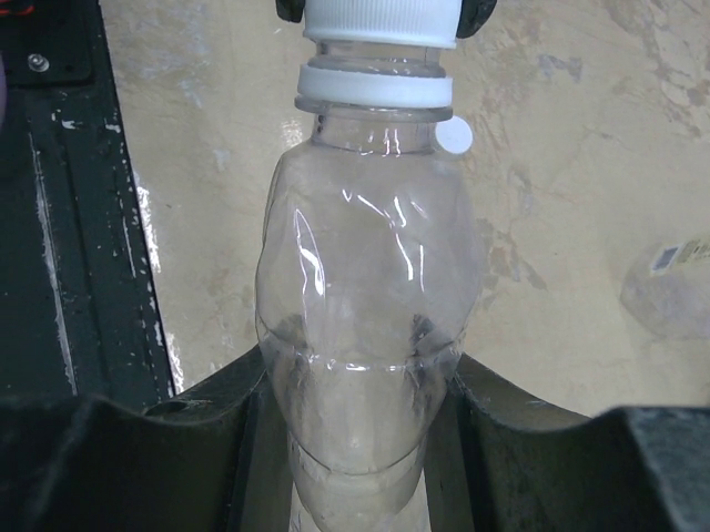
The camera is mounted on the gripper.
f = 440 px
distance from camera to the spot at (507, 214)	42 cm
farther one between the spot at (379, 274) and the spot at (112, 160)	The spot at (112, 160)
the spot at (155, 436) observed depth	4 cm
